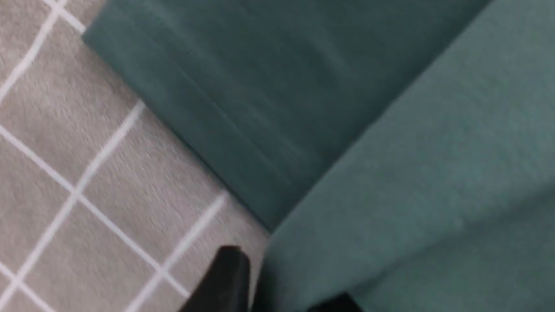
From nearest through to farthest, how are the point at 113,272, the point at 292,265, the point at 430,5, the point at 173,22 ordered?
1. the point at 292,265
2. the point at 430,5
3. the point at 173,22
4. the point at 113,272

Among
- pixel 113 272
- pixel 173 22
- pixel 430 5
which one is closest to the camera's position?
pixel 430 5

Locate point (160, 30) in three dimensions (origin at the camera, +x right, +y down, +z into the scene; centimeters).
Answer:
(-3.5, -3.7, 17.3)

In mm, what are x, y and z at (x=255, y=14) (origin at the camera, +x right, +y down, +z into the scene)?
(-6, -40, 166)

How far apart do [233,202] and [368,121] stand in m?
0.048

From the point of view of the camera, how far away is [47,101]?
18.8 cm

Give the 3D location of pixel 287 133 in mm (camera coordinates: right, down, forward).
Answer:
(3, -7, 173)

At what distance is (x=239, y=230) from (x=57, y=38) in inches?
3.28

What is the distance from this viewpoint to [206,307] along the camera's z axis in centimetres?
8.9

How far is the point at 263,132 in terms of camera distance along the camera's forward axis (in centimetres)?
17.4

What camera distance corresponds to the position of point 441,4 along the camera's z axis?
14.7 centimetres

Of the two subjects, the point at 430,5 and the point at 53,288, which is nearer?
the point at 430,5

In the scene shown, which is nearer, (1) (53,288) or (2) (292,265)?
(2) (292,265)

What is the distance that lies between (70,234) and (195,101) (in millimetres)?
66

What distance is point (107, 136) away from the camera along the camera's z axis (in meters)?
0.186

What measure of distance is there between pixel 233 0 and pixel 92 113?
0.194 ft

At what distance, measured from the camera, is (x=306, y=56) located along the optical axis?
0.545 ft

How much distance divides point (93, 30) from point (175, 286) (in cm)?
8.6

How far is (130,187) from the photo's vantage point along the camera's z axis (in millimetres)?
188

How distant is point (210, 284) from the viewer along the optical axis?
3.82 inches

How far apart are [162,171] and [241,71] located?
4.2 cm

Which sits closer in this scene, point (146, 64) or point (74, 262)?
point (146, 64)

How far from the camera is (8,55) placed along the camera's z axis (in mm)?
187
